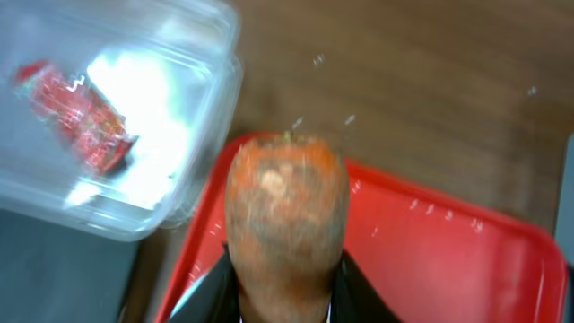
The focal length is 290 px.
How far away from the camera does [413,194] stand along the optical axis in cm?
32.6

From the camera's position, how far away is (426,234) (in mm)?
326

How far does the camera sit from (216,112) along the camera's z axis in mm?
316

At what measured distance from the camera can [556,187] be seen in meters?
0.358

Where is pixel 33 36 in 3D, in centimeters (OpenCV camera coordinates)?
(-26.8, -13.3, 30.4)

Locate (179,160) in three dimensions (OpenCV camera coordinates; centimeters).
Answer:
(-11.3, -0.2, 30.4)

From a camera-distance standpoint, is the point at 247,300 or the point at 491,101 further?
the point at 491,101

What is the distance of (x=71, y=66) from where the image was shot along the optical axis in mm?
305

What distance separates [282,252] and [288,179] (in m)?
0.018

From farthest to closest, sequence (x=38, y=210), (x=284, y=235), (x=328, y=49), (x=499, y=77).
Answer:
1. (x=499, y=77)
2. (x=328, y=49)
3. (x=38, y=210)
4. (x=284, y=235)

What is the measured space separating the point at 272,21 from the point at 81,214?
294mm

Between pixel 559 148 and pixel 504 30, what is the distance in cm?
16.9

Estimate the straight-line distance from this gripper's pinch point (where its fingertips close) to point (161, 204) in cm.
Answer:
23.4

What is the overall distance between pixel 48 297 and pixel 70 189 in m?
0.102

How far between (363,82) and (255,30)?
0.142 m

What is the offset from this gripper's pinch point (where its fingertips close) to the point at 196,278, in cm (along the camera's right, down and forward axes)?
(-9.0, 8.2, 19.4)

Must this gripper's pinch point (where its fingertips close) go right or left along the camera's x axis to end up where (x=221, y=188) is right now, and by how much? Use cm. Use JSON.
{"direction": "left", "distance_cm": 6.8}

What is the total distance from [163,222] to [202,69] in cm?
16.9

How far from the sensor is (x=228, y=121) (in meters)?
0.316

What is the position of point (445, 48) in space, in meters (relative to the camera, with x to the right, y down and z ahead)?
(0.200, -0.144, 0.367)

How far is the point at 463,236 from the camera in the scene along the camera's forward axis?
331mm

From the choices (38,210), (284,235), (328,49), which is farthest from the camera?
(328,49)

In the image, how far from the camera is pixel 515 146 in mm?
360

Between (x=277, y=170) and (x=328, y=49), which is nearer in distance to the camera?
(x=277, y=170)

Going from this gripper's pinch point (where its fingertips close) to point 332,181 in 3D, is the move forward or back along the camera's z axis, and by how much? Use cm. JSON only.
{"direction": "back", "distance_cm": 1.9}

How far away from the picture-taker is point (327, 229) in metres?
0.073

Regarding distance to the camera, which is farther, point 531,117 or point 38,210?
point 531,117
